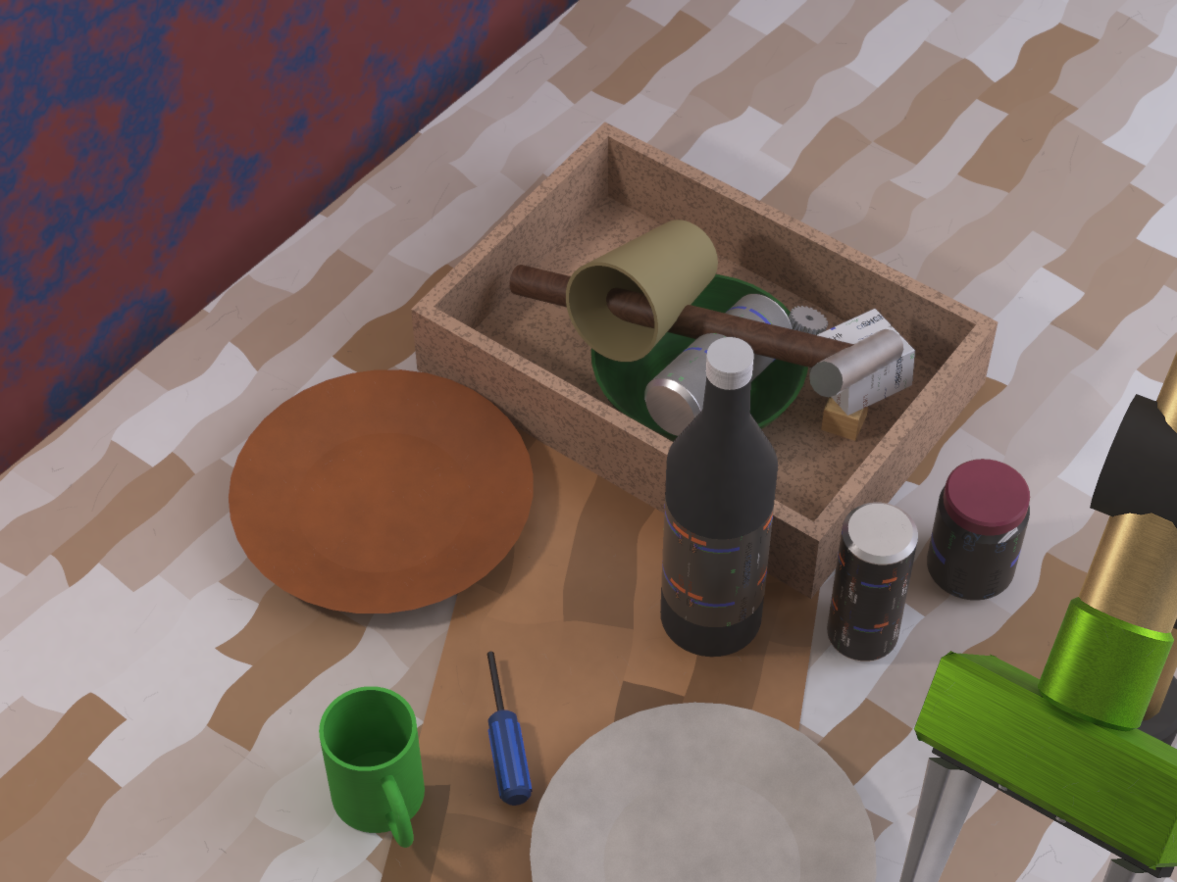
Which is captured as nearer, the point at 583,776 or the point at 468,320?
the point at 583,776

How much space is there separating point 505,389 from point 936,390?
334 millimetres

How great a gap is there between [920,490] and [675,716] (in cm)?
29.3

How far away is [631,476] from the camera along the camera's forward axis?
5.607 ft

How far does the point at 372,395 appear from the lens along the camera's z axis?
1768 mm

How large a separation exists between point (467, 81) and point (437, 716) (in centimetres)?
74.8

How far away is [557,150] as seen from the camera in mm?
1960

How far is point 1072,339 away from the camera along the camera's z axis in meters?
1.82

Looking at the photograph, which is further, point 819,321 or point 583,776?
point 819,321

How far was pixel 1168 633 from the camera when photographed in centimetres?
103.8

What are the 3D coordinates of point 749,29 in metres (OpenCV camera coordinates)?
(0.150, -0.382, 2.056)

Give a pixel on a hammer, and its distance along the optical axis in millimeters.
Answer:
[763, 337], 1683 millimeters

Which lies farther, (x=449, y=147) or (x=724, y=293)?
(x=449, y=147)

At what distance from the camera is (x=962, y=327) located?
174.6 centimetres

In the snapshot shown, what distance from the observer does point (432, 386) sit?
1.77m

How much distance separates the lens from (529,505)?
169.2 centimetres

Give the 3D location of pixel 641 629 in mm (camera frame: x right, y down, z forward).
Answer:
(40, 140, 1650)

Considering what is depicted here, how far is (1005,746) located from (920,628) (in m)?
0.60

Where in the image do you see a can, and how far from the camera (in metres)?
(871, 580), 1.546 metres
